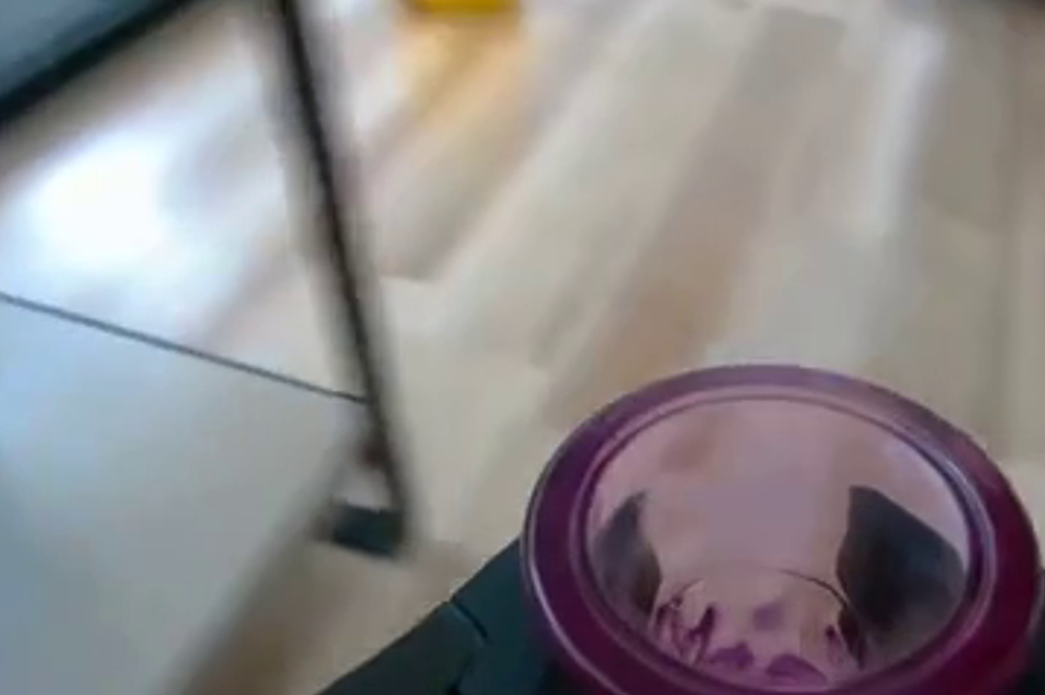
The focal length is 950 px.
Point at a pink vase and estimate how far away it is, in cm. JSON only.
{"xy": [786, 565], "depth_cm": 9.9}
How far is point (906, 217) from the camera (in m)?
0.337
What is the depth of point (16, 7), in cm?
229.8
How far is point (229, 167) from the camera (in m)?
0.342
